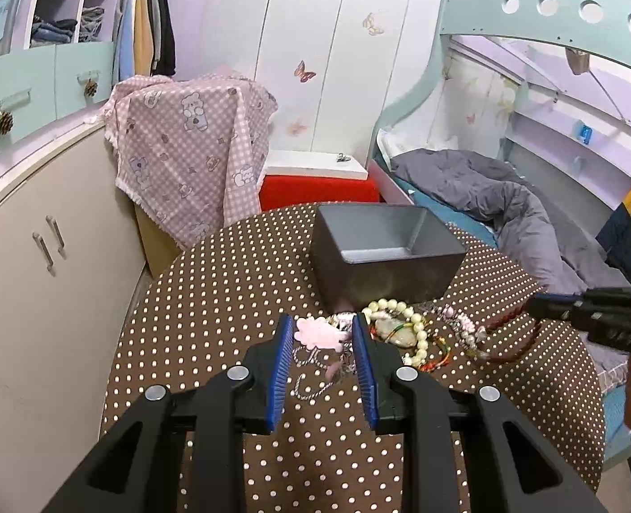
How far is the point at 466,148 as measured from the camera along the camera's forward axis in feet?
5.693

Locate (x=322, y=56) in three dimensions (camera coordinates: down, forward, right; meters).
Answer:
(-1.116, 1.257, 0.031)

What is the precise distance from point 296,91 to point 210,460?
65.16 inches

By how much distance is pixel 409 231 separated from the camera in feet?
1.106

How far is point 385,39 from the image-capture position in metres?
1.214

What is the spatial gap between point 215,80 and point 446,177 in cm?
118.5

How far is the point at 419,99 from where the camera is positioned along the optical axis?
57.58 inches

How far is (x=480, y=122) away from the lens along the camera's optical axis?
161.3 centimetres

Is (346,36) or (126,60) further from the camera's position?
(346,36)

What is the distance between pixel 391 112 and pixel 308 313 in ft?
5.391

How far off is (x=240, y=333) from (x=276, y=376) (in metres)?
0.162

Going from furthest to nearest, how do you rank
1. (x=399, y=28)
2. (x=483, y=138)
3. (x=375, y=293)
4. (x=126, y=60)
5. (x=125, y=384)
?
1. (x=483, y=138)
2. (x=399, y=28)
3. (x=126, y=60)
4. (x=375, y=293)
5. (x=125, y=384)

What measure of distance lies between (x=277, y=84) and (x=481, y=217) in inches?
50.27

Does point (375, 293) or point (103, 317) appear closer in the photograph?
point (375, 293)

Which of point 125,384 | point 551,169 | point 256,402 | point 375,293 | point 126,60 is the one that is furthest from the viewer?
point 551,169

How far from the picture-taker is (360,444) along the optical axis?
6.33 inches

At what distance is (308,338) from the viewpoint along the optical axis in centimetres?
12.9

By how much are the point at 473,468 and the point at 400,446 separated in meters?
0.146

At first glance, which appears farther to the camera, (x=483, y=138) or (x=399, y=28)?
(x=483, y=138)

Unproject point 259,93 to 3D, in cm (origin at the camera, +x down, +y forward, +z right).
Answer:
(-73.5, 108.3, -25.8)

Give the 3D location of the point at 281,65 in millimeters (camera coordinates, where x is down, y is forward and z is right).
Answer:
(-1054, 1258, -192)

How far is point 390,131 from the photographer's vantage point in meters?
1.568

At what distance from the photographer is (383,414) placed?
0.060 meters
